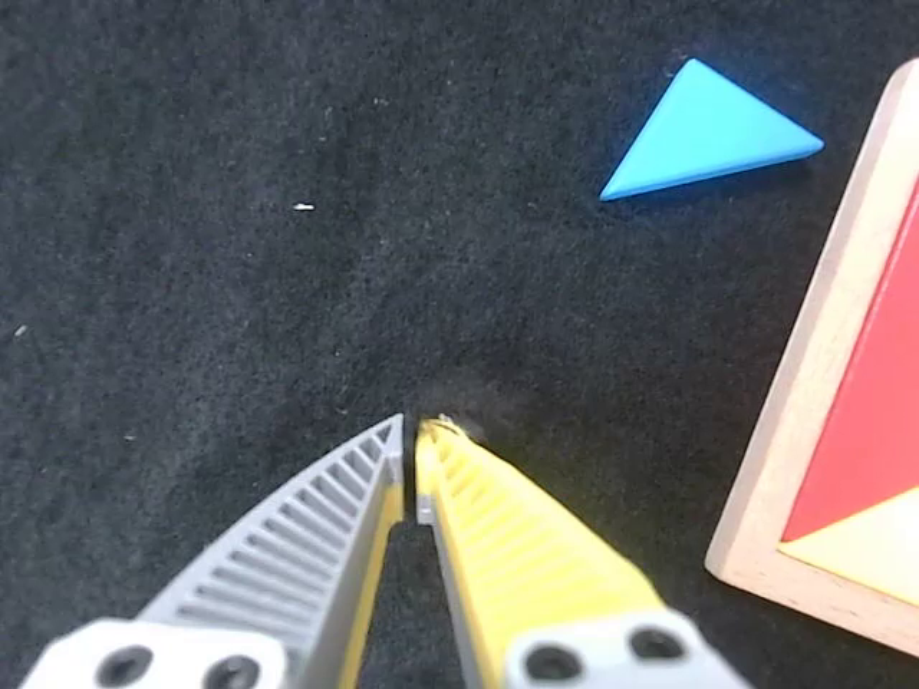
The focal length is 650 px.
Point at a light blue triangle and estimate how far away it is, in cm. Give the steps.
Location: (711, 132)
Opposite edges: (687, 61), (713, 179)
Size in the image = √((713 − 687)² + (179 − 61)²) = 121 px
True size ≈ 2.5 cm
Depth = focal length × true size / size in the image = 650 × 2.5 / 121 = 13.4 cm
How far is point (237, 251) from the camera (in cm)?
14.6
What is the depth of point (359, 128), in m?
0.147
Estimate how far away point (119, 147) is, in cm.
14.8
